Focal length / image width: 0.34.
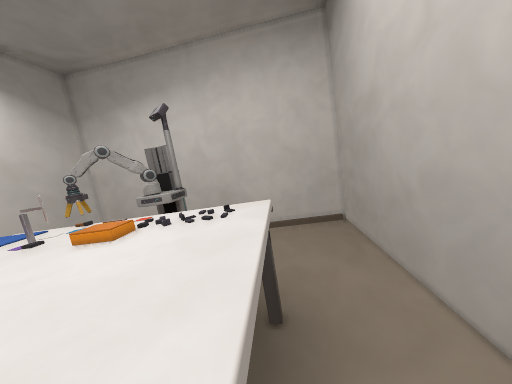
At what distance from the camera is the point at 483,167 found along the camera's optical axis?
2.569 ft

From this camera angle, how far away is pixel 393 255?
5.175 ft

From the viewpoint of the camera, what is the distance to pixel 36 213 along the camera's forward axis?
232.5 cm

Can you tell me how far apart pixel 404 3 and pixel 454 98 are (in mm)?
676

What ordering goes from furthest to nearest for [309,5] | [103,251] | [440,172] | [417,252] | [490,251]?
1. [309,5]
2. [417,252]
3. [440,172]
4. [490,251]
5. [103,251]

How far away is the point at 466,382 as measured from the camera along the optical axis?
73.5 centimetres

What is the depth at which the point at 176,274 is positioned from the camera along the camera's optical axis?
0.463m

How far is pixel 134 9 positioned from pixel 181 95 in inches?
36.05

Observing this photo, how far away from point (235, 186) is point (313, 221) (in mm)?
1230

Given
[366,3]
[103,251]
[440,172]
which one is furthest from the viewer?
[366,3]

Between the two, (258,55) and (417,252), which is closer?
(417,252)

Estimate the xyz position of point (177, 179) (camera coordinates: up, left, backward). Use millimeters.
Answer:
(109, 687, -1671)

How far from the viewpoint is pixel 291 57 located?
2.453 meters

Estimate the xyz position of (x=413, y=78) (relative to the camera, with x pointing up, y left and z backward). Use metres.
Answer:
(0.647, -0.898, -1.089)

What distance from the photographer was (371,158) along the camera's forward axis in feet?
5.624

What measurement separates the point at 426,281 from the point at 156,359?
1.602 m

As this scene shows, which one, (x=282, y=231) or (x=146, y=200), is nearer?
(x=146, y=200)

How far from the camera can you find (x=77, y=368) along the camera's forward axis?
0.257 meters

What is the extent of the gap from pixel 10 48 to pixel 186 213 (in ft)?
10.304

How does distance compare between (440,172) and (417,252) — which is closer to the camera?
(440,172)

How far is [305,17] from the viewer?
2363 millimetres

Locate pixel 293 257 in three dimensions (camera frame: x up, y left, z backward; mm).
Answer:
(-641, -367, -1868)

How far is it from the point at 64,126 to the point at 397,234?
428.3 centimetres
